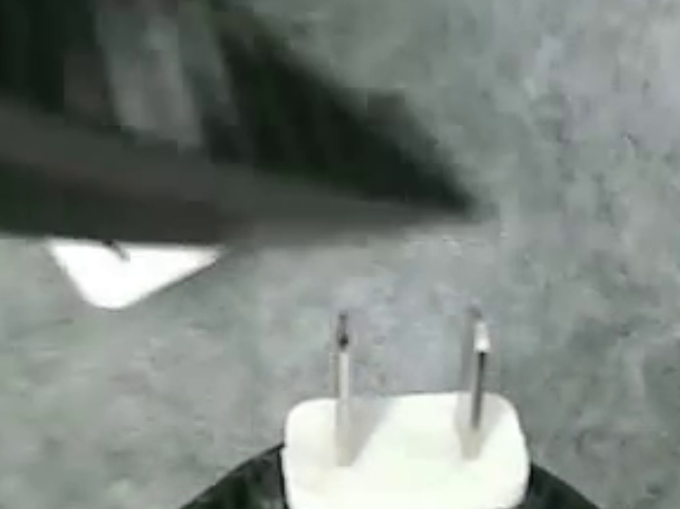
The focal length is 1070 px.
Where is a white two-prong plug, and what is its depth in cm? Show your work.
Location: (403, 479)
Endpoints: (290, 506), (518, 502)
Apparent size = √((518 − 290)² + (506 − 502)²) = 228 px
Real size ≈ 2.4 cm
Distance from the camera = focal length × real size / apparent size = 1070 × 2.4 / 228 = 11.3 cm
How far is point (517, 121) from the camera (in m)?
0.191
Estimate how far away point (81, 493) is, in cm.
19.4
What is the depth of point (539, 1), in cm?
18.5
